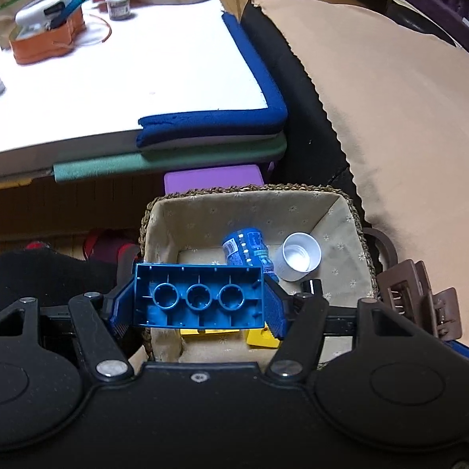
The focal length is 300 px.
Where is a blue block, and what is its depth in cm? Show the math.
Position in the image: (172, 296)
Opposite edges: (198, 328), (199, 265)
Size in pixels = sqrt((199 - 198)**2 + (328 - 265)**2) = 63 px
Physical size ~ 2.8 cm
Distance = focal length * physical size / size in pixels = 300 * 2.8 / 63 = 13.3 cm
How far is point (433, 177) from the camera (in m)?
0.266
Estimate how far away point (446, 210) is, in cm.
24.6
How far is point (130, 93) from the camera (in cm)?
41.8
